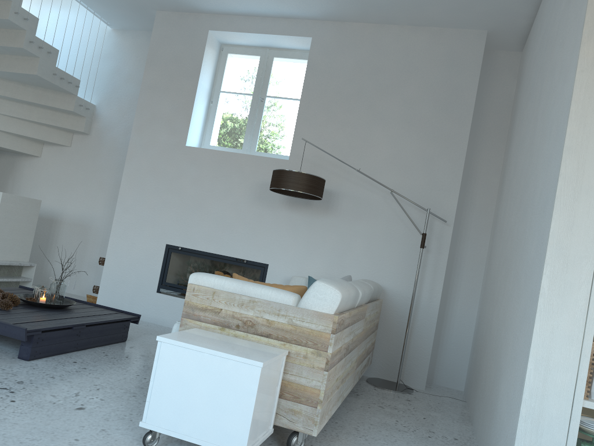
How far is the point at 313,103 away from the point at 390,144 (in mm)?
857

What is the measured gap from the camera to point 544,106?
9.46ft

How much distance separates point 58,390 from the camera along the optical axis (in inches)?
109

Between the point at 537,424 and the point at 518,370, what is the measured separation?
254mm

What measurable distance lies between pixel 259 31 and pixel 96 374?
3.61 metres

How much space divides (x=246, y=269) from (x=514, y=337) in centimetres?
290

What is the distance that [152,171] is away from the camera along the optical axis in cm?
534

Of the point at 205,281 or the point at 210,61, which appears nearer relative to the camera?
the point at 205,281

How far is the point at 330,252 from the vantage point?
4.77 meters

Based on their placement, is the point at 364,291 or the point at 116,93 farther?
the point at 116,93

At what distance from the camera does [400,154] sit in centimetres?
469

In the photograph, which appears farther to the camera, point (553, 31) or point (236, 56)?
point (236, 56)

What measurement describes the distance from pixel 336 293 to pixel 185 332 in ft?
2.45

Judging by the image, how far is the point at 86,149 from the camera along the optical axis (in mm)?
6206

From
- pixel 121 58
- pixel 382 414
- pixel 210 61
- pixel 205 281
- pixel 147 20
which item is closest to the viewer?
pixel 205 281

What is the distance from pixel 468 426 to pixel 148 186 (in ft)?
12.2

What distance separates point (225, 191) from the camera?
5106 millimetres

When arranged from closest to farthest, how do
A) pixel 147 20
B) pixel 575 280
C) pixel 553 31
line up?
pixel 575 280 → pixel 553 31 → pixel 147 20

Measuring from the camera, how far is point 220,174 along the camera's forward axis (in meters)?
5.14

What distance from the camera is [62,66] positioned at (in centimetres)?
641

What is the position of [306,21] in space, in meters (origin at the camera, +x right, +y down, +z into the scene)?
(0.09, -2.04, 5.06)

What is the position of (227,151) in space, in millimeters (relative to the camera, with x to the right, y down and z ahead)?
(-745, -833, 5485)

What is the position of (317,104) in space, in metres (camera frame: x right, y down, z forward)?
(0.20, -1.20, 4.94)
